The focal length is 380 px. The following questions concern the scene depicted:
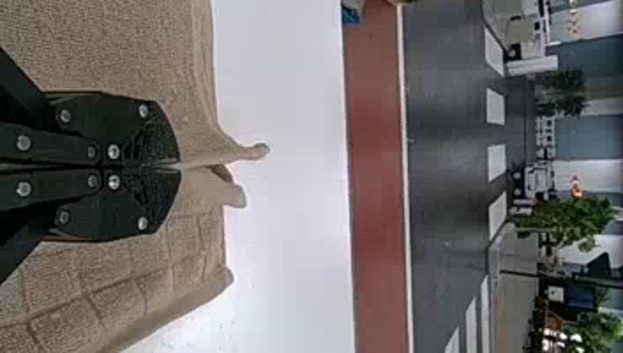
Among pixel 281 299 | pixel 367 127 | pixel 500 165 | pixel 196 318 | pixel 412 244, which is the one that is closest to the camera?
pixel 196 318

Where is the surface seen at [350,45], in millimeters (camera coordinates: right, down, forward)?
(243, -825, 2376)

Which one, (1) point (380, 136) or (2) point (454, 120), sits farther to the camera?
(2) point (454, 120)

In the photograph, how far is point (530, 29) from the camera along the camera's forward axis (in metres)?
7.304

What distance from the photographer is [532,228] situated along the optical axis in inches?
303.68

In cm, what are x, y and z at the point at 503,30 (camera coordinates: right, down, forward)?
(371.3, -281.3, 728.1)

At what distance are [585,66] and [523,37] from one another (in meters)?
7.538

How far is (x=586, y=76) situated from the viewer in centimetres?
1283.9

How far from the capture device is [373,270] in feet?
8.837

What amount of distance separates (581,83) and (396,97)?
1319.4cm

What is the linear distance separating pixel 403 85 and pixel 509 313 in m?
6.278

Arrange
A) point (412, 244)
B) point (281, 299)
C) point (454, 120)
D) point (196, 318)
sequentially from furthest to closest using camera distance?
point (454, 120), point (412, 244), point (281, 299), point (196, 318)

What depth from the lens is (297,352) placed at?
0.424m

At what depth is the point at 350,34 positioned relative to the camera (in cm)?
237.1

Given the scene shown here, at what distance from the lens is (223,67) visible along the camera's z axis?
329 millimetres

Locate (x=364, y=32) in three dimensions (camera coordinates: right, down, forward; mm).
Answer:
(351, -954, 2508)

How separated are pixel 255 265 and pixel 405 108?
9.671ft

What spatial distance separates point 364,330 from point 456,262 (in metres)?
2.248

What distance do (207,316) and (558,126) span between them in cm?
1621.4

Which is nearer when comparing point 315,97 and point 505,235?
point 315,97

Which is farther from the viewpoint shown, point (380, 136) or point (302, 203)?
point (380, 136)

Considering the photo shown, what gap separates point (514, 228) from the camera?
7813mm

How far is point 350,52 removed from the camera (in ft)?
7.801
